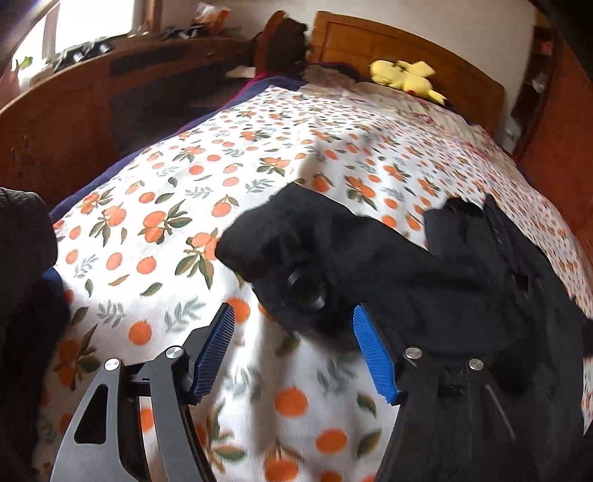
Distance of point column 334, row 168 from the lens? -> 295 mm
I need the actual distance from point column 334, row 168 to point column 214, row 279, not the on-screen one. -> 216 mm
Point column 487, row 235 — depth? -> 252 mm
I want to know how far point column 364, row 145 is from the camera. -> 385 mm
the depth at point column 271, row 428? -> 107 mm
